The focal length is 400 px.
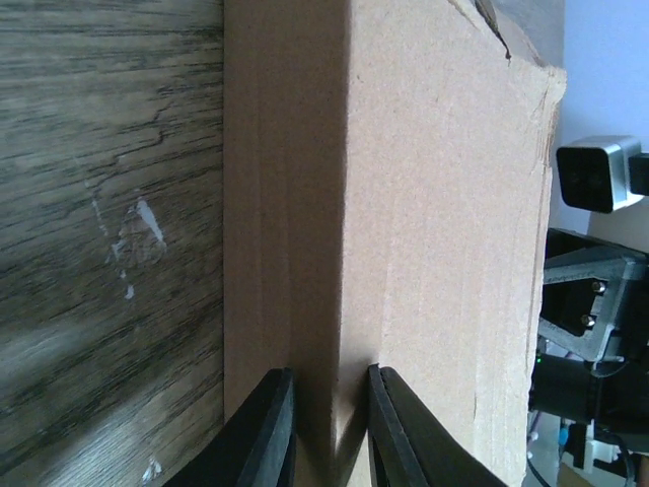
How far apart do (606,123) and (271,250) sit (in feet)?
2.129

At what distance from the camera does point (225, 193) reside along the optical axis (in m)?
0.109

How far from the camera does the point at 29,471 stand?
0.080 m

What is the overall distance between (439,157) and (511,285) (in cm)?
8.3

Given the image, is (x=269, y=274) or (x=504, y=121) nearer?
(x=269, y=274)

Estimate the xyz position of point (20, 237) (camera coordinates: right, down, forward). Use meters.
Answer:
(-0.059, -0.002, 0.076)

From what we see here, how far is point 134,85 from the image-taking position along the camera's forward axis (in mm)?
90

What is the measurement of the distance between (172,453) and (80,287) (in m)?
0.052

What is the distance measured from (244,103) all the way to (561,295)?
0.228 m

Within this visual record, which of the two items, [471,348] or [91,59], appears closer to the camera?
[91,59]

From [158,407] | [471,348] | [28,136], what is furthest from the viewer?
[471,348]

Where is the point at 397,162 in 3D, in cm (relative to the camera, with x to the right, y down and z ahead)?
(1.6, -1.9, 9.1)

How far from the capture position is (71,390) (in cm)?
8.4

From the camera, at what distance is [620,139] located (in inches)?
9.25

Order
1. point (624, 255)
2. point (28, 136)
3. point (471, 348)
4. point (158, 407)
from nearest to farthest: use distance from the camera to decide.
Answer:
point (28, 136) < point (158, 407) < point (471, 348) < point (624, 255)

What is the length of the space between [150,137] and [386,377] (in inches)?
3.05

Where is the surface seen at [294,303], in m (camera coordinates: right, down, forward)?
(-0.007, 0.012, 0.087)

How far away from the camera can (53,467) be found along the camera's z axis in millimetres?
83

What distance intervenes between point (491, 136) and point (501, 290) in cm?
6.0

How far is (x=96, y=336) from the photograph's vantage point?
3.46 inches

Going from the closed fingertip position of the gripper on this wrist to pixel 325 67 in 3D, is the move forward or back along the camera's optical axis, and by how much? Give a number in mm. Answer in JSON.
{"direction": "back", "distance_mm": 18}

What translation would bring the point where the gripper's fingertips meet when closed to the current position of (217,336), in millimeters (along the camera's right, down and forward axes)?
(-33, -9, 19)

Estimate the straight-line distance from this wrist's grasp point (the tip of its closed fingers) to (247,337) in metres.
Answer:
0.026

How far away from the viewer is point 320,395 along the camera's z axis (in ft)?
0.271

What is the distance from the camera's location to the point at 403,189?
0.094m

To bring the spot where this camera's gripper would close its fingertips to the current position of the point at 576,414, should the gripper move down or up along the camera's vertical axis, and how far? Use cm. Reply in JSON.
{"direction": "down", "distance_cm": 13.2}
